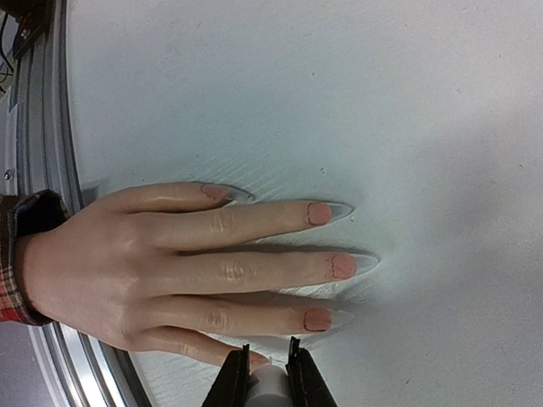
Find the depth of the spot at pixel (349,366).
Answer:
Estimated at 131mm.
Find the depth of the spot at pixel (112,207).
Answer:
Estimated at 147mm.
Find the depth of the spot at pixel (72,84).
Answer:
Estimated at 232mm.
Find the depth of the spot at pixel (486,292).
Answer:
Estimated at 116mm.
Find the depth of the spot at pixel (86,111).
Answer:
Estimated at 216mm.
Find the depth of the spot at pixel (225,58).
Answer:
Estimated at 180mm.
